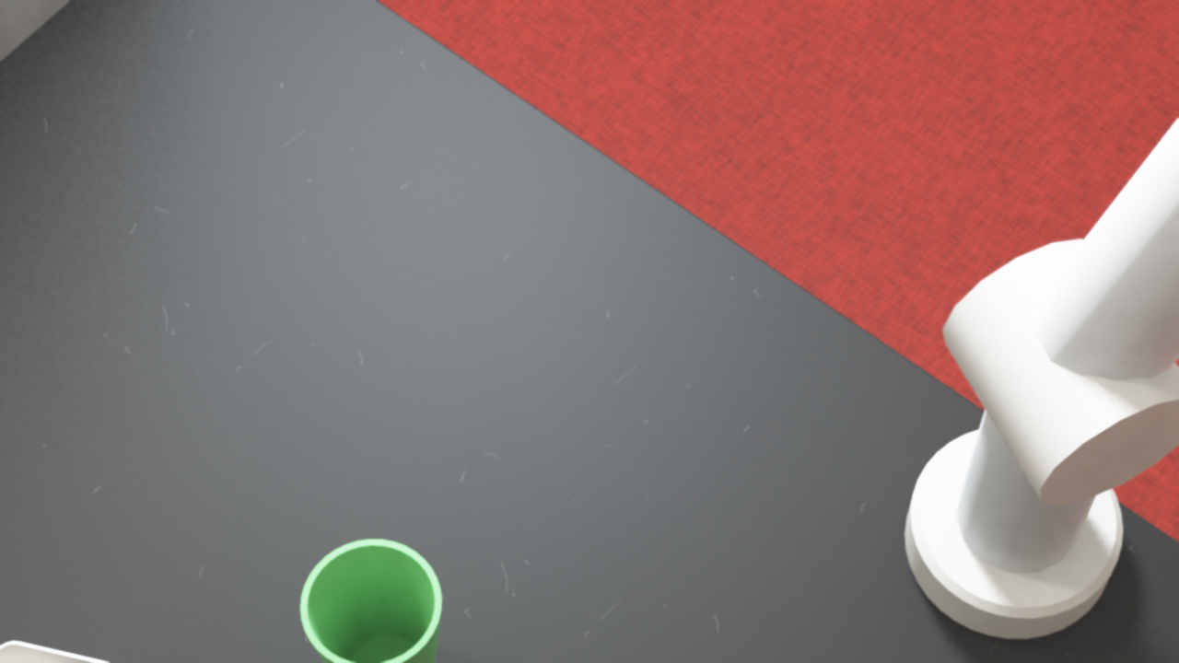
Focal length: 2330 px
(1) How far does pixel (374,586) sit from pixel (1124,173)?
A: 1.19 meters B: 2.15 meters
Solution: A
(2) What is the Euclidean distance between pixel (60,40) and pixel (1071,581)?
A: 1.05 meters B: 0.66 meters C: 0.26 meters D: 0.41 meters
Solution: B
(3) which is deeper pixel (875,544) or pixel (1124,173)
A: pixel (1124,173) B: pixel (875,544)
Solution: A
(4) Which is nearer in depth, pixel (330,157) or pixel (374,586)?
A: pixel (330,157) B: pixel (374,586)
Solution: B
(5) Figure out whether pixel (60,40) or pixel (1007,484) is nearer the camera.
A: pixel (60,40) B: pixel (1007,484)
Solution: B
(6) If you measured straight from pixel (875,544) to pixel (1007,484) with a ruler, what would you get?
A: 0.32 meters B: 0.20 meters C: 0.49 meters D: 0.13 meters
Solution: D
